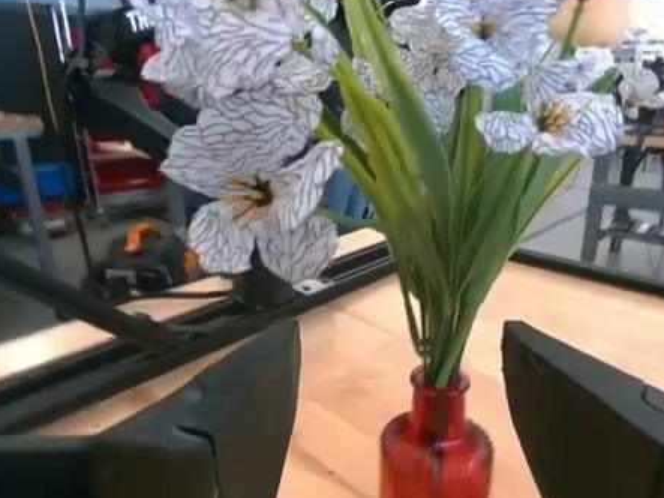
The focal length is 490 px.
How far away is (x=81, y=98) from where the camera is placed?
0.533 metres

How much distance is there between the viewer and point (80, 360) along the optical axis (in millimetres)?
451

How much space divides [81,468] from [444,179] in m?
0.164

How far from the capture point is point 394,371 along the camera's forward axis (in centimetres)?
46.7

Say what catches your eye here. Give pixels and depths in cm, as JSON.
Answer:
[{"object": "red vase", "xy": [435, 459], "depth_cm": 23.7}]

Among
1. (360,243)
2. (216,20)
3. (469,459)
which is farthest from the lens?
(360,243)

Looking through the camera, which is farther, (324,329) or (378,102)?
(324,329)

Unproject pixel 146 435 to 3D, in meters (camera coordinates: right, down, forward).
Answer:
(-0.022, 0.022, 0.057)

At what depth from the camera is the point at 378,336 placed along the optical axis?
0.530 metres

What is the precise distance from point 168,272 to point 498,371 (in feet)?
3.396

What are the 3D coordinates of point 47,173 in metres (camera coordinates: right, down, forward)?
(-1.744, -0.466, 3.022)

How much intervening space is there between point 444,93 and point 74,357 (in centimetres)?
42.6

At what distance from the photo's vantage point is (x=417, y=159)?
0.182 m

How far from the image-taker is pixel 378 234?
81.2 centimetres

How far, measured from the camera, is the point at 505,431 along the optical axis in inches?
15.03

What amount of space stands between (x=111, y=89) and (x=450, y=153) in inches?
19.03

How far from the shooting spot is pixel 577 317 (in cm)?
56.7

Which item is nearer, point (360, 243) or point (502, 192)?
point (502, 192)
